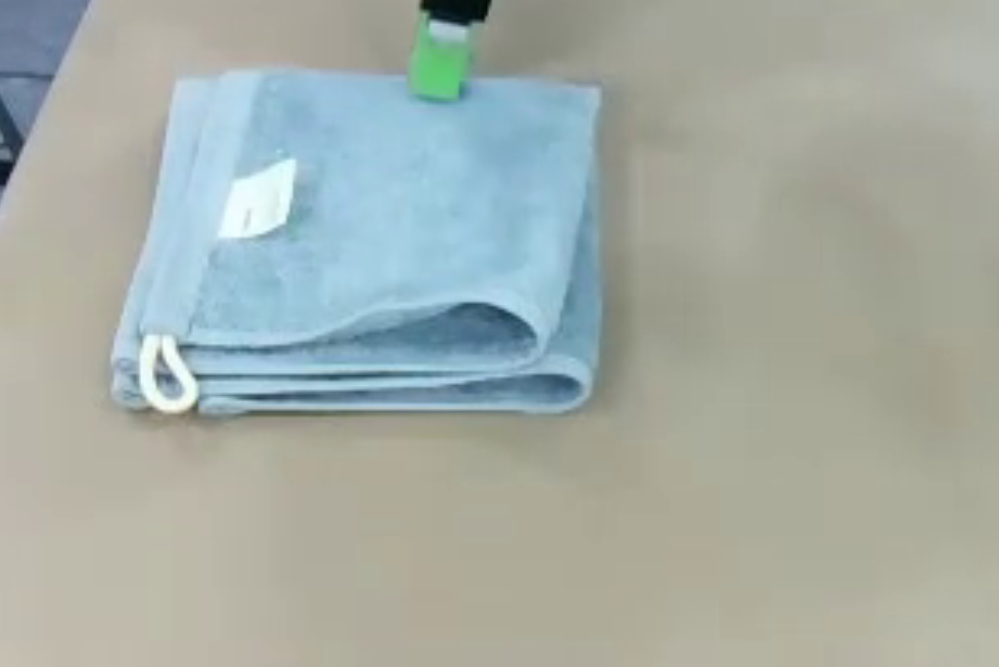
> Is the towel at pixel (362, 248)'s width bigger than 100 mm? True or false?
true
